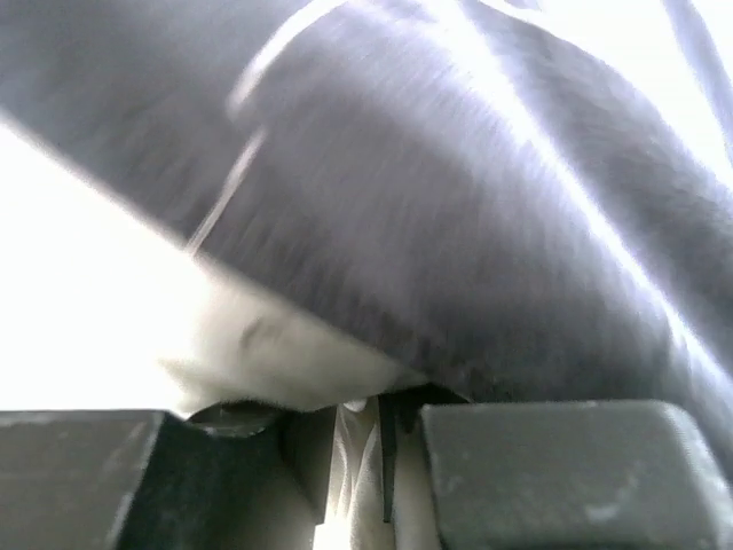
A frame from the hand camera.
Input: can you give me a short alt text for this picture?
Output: close-up of grey and white cloth above gripper fingers
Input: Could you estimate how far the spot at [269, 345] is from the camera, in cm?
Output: 7.7
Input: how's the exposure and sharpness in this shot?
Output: it's blurry, and the bright areas are blown out to white.
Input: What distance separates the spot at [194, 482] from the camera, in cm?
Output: 4.2
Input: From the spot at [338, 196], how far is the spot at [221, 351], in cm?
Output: 3.4
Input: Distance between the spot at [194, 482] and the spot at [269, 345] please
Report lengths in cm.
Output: 3.6
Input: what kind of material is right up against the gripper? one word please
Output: fabric
